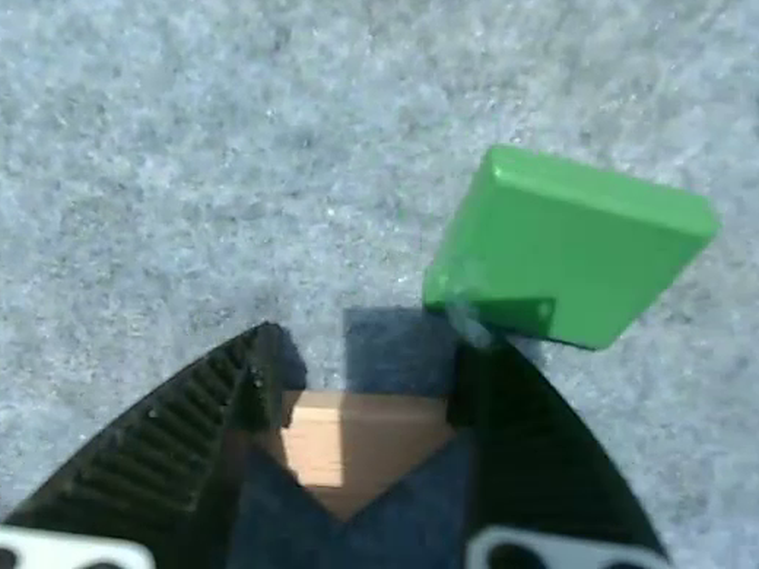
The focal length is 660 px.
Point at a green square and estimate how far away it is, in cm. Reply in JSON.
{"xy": [559, 247], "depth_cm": 10.7}
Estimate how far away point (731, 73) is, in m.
0.12
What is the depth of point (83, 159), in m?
0.12
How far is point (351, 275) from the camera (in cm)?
12.3
